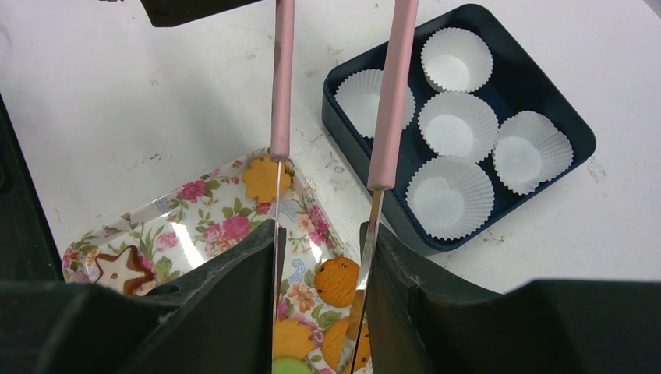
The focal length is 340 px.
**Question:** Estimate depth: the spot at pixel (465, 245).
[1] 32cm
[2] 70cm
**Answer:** 1

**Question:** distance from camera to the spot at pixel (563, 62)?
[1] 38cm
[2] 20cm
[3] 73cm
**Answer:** 1

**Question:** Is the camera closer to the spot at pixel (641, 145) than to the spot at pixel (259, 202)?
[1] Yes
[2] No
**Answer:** 2

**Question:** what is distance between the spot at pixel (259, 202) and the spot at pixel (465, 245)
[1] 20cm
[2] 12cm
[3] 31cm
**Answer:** 1

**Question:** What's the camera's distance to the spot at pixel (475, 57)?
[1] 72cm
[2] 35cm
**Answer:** 2

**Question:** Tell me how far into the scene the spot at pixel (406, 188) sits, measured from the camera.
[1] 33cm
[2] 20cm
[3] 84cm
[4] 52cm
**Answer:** 1

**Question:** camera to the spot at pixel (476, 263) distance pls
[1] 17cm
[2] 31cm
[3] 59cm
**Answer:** 2

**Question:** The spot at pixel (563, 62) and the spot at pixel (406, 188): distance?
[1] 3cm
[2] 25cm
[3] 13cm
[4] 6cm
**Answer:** 2

